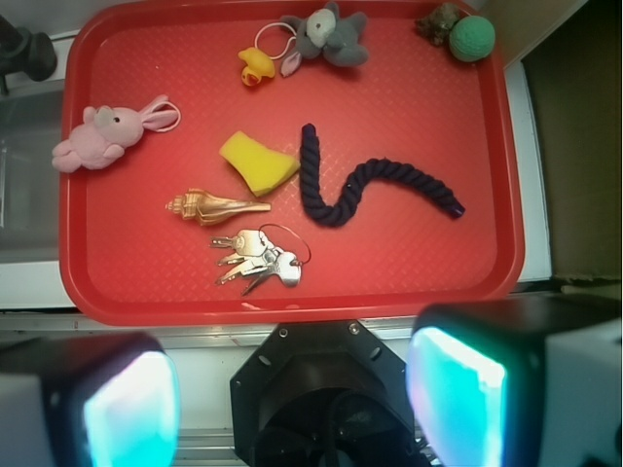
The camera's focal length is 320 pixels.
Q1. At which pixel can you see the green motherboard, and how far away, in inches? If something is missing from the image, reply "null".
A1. null

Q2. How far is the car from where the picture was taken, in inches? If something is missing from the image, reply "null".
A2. null

Q3. What's the camera depth reading for the point at (128,311), in inches?
A3. Somewhere near 10.6 inches.

Q4. Can the camera see the pink bunny right now? True or false?
A4. true

